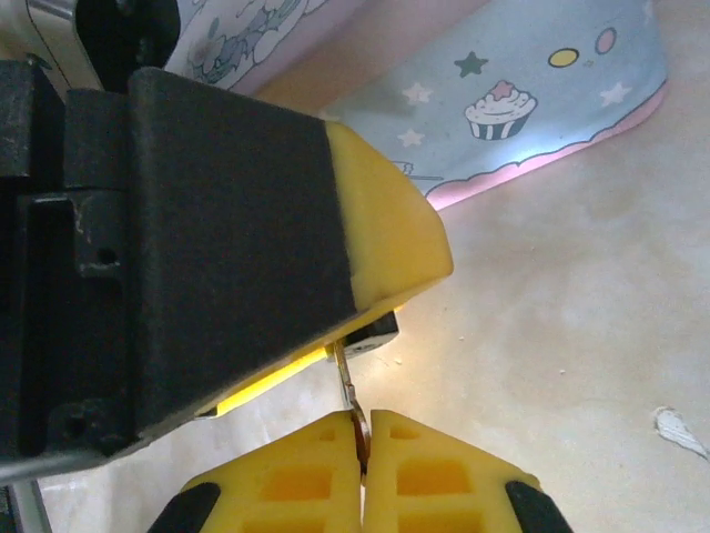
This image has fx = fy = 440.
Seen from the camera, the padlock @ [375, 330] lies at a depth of 91 mm.
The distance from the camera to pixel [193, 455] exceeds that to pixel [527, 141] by 74 mm.
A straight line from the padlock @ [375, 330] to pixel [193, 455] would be 147 mm long.
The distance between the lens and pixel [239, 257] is 66 mm.
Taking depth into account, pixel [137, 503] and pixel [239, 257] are 207 mm apart.
